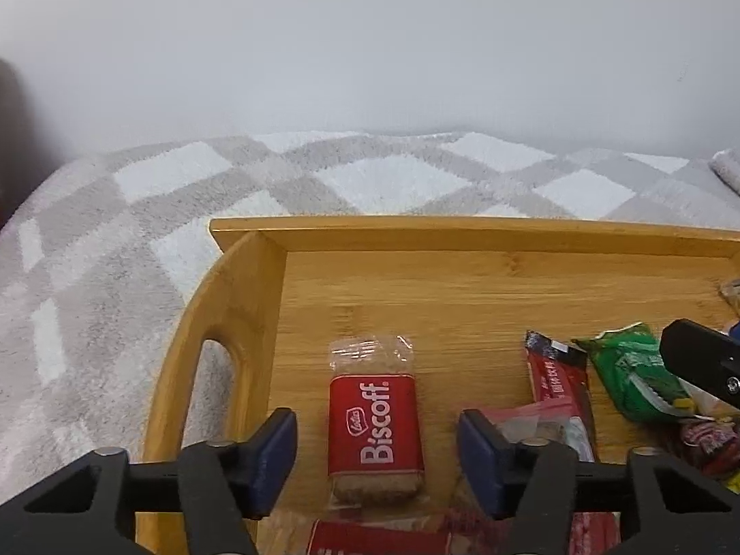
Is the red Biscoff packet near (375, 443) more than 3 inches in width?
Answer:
no
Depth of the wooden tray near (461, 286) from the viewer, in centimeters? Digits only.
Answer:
26.3
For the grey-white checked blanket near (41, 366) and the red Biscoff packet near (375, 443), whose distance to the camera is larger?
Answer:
grey-white checked blanket
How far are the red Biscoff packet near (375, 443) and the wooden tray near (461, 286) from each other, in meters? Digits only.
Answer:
0.106
